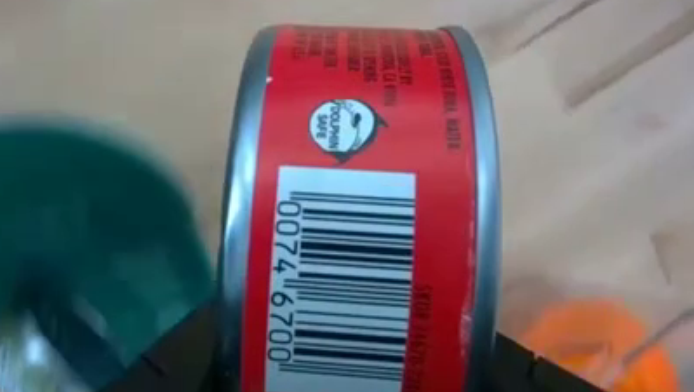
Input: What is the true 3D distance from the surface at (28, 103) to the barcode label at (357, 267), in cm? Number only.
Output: 23.9
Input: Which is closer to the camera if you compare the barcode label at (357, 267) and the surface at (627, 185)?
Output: barcode label at (357, 267)
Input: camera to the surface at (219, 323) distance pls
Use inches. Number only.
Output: 2.8
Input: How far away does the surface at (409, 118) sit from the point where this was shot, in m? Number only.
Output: 0.075
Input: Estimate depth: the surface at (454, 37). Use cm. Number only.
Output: 8.9
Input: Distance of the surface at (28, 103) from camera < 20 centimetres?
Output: No
